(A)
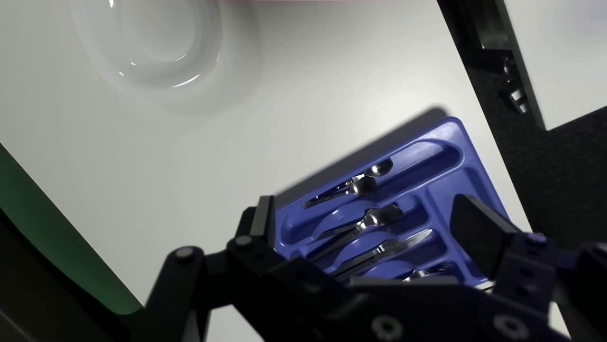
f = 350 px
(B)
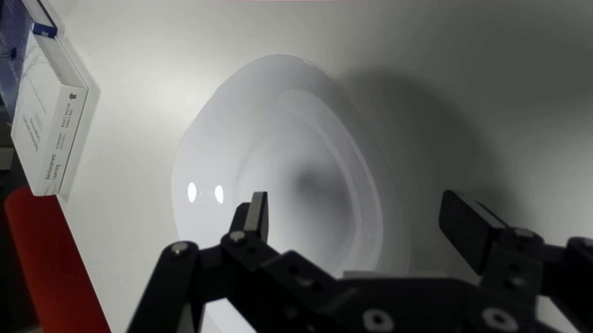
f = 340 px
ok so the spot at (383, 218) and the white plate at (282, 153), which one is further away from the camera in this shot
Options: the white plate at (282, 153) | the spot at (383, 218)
the white plate at (282, 153)
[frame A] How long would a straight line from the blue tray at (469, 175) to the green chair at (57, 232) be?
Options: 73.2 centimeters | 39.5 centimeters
73.2 centimeters
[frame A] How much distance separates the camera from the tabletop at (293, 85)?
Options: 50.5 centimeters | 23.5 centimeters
50.5 centimeters
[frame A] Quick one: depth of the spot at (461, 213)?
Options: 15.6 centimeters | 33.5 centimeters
15.6 centimeters
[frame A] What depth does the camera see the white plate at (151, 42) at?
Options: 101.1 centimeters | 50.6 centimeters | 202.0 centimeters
50.6 centimeters
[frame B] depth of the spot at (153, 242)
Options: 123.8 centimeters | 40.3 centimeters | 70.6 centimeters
40.3 centimeters
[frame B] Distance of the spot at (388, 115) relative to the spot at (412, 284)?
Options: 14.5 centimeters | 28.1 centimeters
14.5 centimeters
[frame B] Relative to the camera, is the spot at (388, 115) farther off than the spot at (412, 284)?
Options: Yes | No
Yes
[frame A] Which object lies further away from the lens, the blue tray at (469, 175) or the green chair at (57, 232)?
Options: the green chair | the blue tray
the green chair
